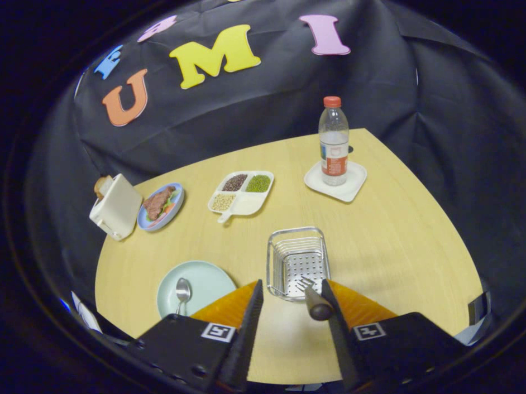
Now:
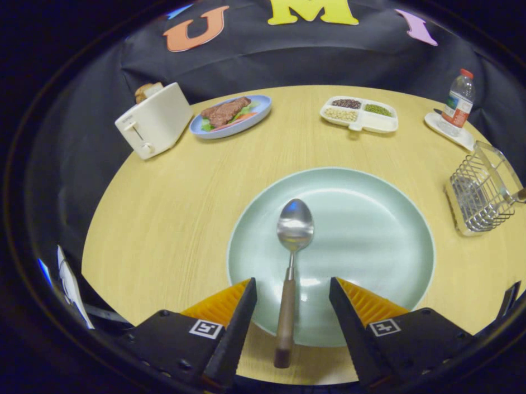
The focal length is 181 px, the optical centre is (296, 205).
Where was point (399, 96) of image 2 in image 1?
[305, 142]
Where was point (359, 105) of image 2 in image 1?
[243, 182]
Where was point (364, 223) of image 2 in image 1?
[213, 294]
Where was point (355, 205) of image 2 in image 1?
[210, 284]
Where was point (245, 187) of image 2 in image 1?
[167, 270]
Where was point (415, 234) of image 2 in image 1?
hidden
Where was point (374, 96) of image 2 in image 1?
[272, 155]
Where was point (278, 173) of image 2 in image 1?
[180, 261]
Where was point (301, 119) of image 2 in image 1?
[200, 208]
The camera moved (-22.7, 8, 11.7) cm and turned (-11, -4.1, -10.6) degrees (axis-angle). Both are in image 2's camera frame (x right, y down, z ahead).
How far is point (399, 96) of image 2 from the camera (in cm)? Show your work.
In image 1: (305, 142)
Lens distortion: too large to triangulate
Depth by eye ≈ 42.2 cm
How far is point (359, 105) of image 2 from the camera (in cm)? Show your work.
In image 1: (243, 182)
Lens distortion: too large to triangulate
Depth by eye ≈ 33.6 cm
